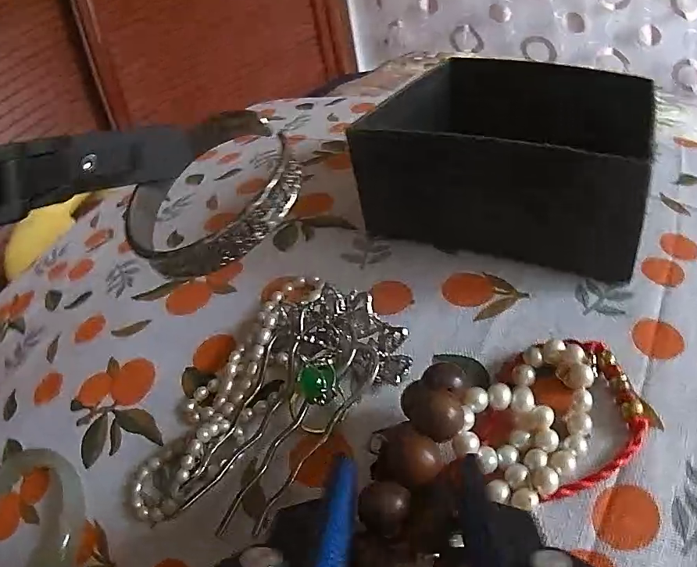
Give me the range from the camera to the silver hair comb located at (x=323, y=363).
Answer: About 16.0 cm.
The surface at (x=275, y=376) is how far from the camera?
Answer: About 17.3 cm.
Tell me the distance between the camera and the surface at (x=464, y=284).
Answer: About 19.5 cm.
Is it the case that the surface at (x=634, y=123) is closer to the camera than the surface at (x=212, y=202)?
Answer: Yep.
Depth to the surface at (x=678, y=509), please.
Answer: About 10.2 cm.
